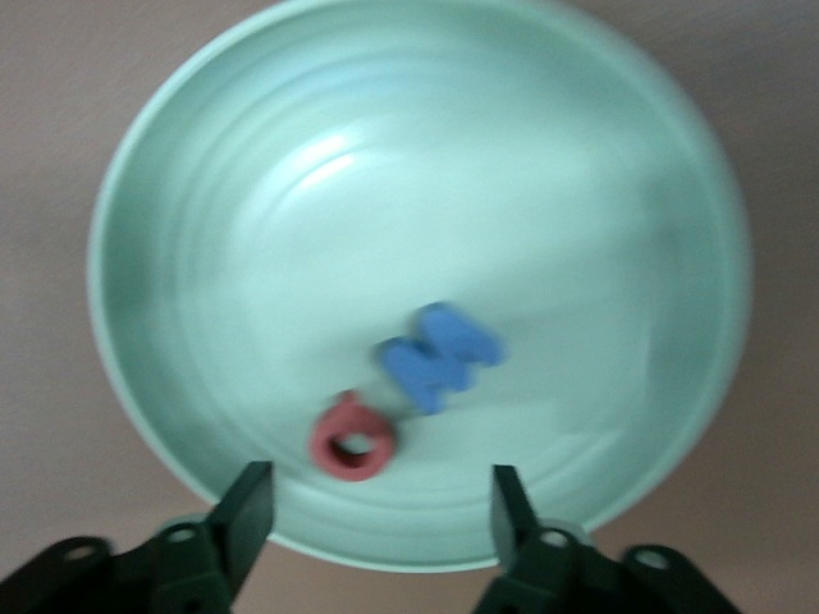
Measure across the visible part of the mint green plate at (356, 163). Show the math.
Physical span ≈ 21.7 cm
Edges: (90, 285), (747, 285)
Span in pixels = 747 - 90 = 657 px
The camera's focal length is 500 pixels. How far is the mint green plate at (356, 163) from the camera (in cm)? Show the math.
Distance from the camera = focal length × physical span / span in pixels = 500 × 21.7 / 657 = 16.5 cm
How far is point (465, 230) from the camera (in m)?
0.163
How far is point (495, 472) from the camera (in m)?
0.150
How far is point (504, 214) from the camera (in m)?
0.160
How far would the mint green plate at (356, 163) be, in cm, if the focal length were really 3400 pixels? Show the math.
Distance from the camera = focal length × physical span / span in pixels = 3400 × 21.7 / 657 = 112.3 cm
